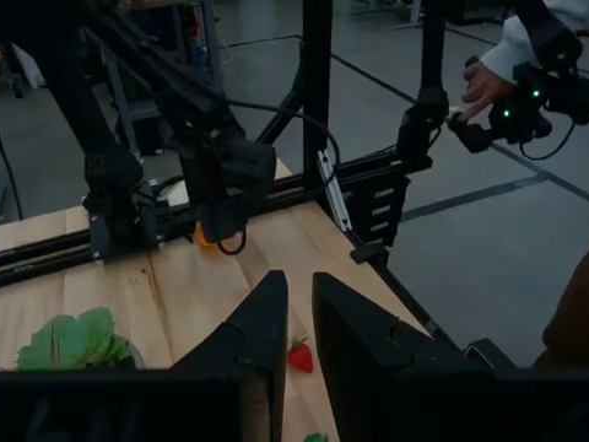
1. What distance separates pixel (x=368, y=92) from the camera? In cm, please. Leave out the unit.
386
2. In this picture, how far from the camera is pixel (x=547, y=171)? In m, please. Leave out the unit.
2.77
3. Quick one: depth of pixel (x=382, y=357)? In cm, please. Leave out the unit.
6
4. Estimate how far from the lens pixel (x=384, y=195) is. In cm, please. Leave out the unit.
90
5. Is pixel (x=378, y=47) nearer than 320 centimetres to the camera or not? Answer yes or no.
no
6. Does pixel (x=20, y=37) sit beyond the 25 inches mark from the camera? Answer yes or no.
no
